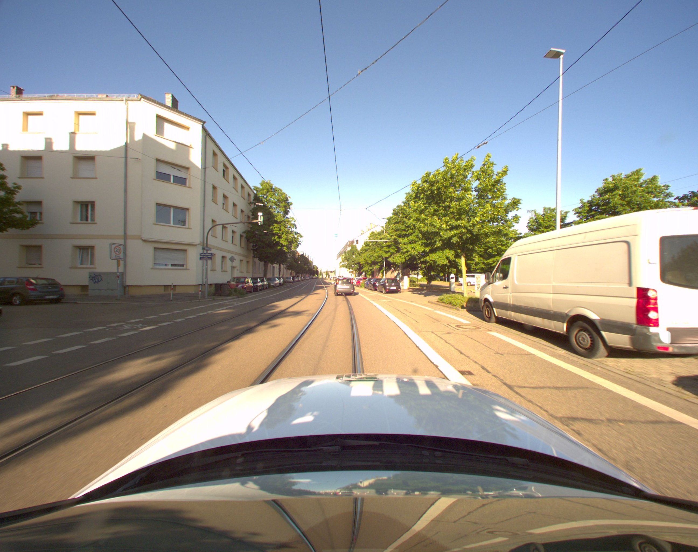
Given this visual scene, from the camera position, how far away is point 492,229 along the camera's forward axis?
37.1ft

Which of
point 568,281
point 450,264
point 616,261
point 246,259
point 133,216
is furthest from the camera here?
point 246,259

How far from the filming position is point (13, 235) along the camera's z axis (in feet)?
61.1

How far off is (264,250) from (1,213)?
1960 cm

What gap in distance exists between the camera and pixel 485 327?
7.75m

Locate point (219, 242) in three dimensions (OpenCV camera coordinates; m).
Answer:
(-13.31, -3.10, 25.95)

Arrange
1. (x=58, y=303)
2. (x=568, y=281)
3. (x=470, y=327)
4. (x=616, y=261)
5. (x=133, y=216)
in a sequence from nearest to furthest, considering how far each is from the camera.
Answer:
(x=616, y=261) → (x=568, y=281) → (x=470, y=327) → (x=58, y=303) → (x=133, y=216)

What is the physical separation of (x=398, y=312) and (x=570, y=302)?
20.1ft

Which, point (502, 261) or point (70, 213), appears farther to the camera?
point (70, 213)

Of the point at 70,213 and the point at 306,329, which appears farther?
the point at 70,213

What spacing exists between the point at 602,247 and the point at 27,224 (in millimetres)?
28862

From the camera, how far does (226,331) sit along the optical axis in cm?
712

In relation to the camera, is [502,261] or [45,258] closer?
[502,261]

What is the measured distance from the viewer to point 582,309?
5.03 meters

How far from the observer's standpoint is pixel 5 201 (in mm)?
16190

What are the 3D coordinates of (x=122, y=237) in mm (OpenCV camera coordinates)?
(-16323, -2606, 18433)

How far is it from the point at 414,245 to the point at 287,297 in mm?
12687

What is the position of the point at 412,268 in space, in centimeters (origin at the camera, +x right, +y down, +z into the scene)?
(809, -79, 3610)

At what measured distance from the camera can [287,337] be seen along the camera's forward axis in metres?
6.51

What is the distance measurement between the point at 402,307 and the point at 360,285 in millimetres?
28007

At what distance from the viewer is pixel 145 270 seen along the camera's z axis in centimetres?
1857

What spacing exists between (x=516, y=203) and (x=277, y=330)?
1081 cm

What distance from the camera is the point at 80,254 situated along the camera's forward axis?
750 inches
